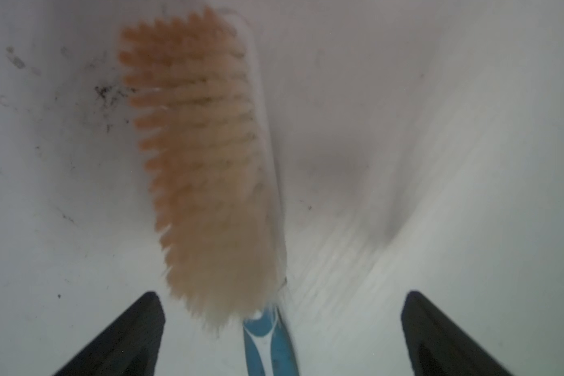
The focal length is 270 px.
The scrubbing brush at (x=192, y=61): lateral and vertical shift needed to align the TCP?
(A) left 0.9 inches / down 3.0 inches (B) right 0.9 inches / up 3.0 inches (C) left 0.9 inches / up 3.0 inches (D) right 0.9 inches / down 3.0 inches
(C)

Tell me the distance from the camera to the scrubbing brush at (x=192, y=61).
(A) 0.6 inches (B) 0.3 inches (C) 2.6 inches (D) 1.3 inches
(C)

